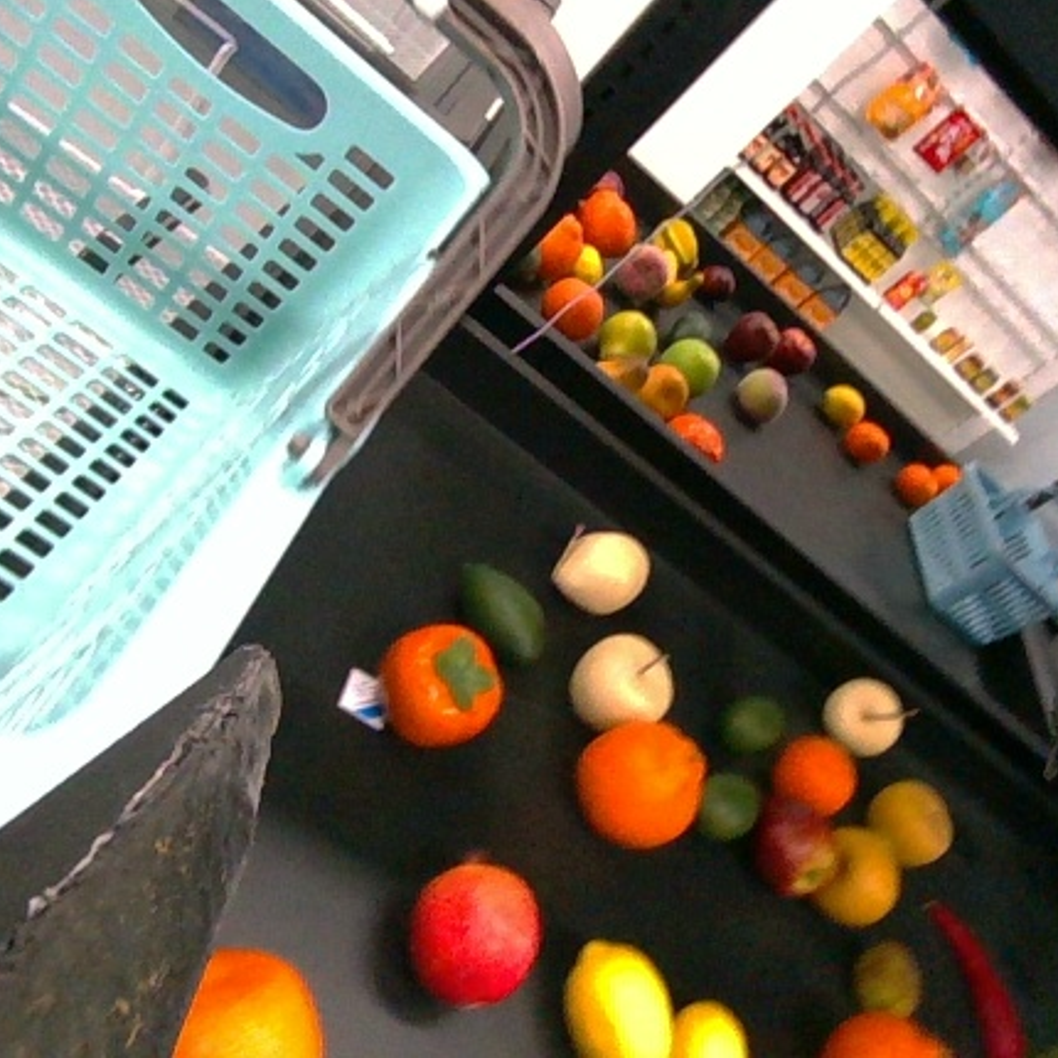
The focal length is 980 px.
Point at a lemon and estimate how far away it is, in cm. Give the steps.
Location: (616, 995)
Opposite edges: (564, 998), (670, 998)
Size in pixels = 670 - 564 = 106 px
Physical size ≈ 7.0 cm
Depth = focal length * physical size / size in pixels = 980 * 7.0 / 106 = 64.7 cm
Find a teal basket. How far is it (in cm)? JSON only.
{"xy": [114, 207], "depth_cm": 48.0}
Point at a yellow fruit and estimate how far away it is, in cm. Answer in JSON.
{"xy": [911, 813], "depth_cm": 104.3}
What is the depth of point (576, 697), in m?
0.834
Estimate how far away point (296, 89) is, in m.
0.453
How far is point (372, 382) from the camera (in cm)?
26.4
